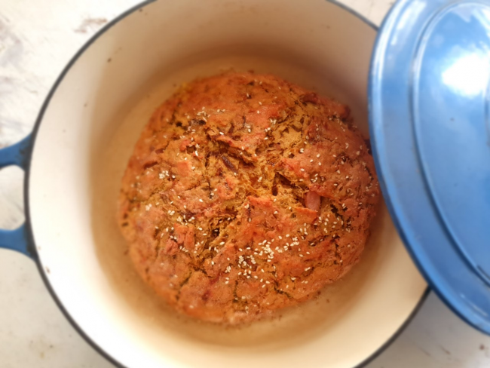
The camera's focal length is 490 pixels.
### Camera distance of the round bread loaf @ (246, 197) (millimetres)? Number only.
319

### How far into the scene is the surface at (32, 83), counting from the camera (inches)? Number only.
13.9

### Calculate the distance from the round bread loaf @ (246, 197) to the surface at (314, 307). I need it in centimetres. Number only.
9.8

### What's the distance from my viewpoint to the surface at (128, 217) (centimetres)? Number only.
35.1

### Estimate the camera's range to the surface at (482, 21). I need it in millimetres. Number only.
276

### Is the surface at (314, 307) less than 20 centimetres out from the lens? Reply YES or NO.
NO

